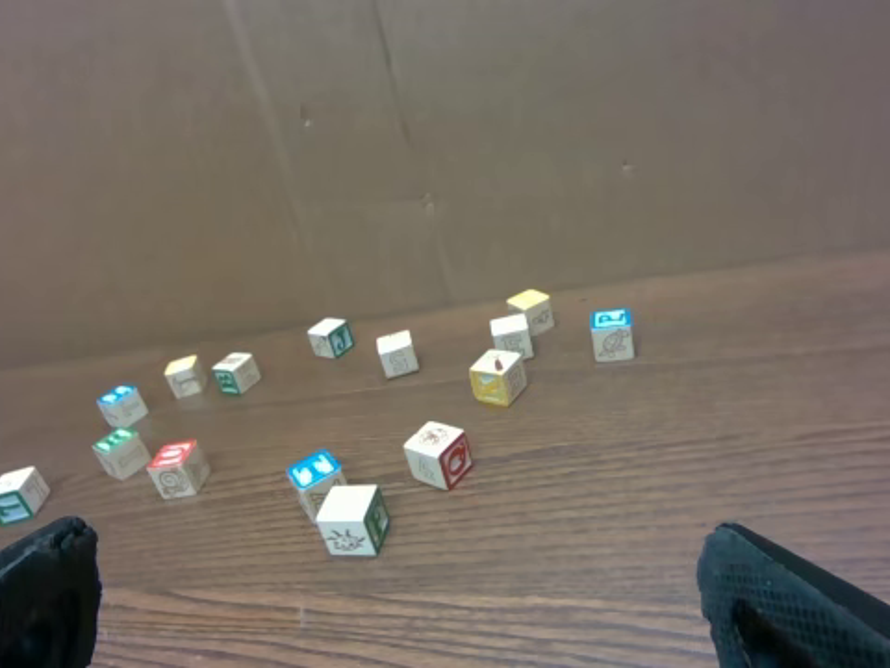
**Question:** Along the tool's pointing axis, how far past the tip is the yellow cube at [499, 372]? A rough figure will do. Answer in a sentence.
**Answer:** The approach-axis offset between the TCP and the yellow cube at [499, 372] is 32 cm.

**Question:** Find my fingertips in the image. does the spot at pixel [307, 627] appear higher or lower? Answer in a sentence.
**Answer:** The spot at pixel [307, 627] is lower in the image.

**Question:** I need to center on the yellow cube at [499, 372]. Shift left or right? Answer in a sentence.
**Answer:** To reach the yellow cube at [499, 372], the hand has to go right.

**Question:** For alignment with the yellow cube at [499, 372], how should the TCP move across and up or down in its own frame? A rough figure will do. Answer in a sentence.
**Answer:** The alignment correction needed for the yellow cube at [499, 372] in the end effector's frame is 6 cm to the right and 14 cm down.

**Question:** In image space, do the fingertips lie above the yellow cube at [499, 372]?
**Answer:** No.

